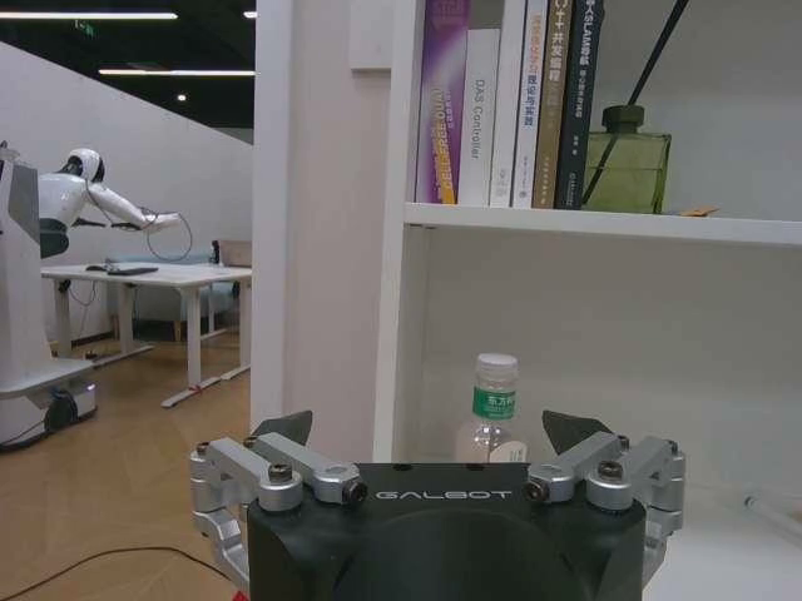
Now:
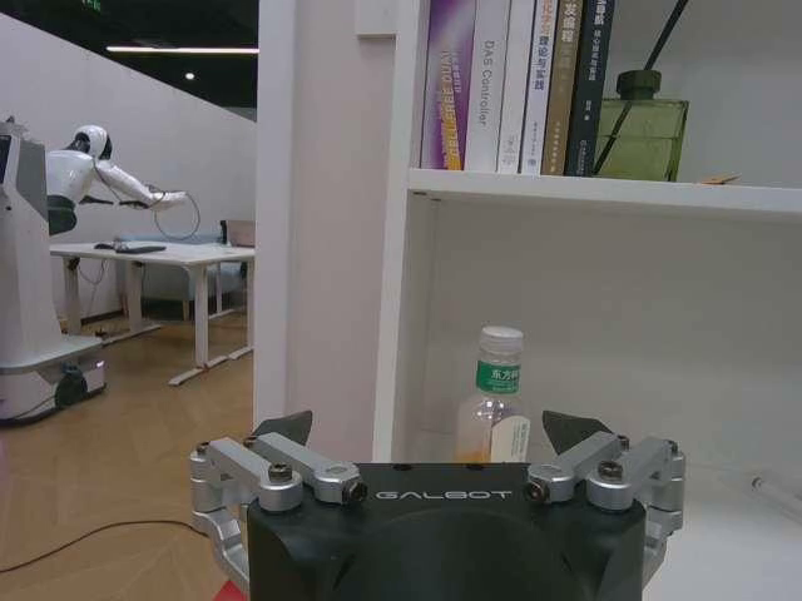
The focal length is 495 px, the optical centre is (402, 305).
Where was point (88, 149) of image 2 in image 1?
[80, 172]
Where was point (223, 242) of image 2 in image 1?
[215, 262]
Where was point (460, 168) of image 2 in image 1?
[454, 201]
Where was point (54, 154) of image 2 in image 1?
[47, 178]
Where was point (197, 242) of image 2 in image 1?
[189, 262]
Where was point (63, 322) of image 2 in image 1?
[53, 344]
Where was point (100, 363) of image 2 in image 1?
[91, 386]
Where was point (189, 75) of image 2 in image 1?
[181, 97]
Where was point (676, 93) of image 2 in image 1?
[658, 126]
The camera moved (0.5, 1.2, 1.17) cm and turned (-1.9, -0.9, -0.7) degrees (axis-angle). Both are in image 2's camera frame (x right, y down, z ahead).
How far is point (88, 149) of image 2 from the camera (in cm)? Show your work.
In image 1: (80, 172)
Lens distortion: small
Corrected for the turn = (80, 172) rotated by (1.9, 0.9, 0.7) degrees = (90, 152)
Disparity in y = 152 - 149 = 3 px, too small to triangulate
Depth ≈ 258.2 cm
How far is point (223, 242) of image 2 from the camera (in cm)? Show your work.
In image 1: (215, 262)
Lens distortion: small
Corrected for the turn = (215, 262) rotated by (1.9, 0.9, 0.7) degrees = (224, 243)
Disparity in x = 224 - 223 = 1 px, too small to triangulate
Depth ≈ 437.2 cm
